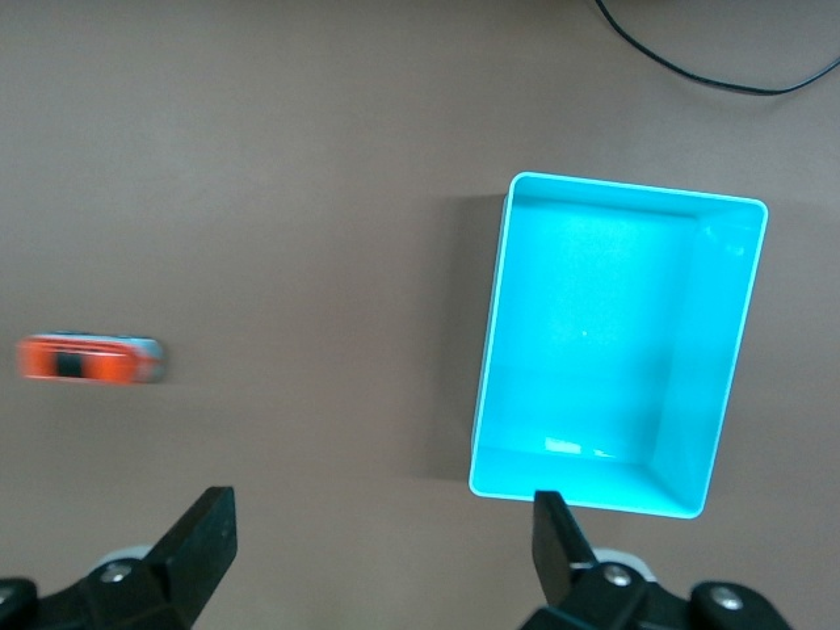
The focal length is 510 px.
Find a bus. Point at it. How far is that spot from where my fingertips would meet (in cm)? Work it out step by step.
Where the fingertips would meet: pixel (389, 501), depth: about 16.4 cm
Bus: pixel (89, 361), depth: about 54.9 cm
Forward = object depth - fingertip depth = 54.9 - 16.4 = 38.5 cm
Right of the fingertips: about -35.2 cm
Down from the fingertips: about -1.1 cm
Distance = sqrt(forward^2 + right^2 + down^2) = sqrt(38.5^2 + (-35.2)^2 + (-1.1)^2) = 52.2 cm
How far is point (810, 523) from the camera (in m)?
0.617
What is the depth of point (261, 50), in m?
0.540
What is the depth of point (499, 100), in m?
0.545
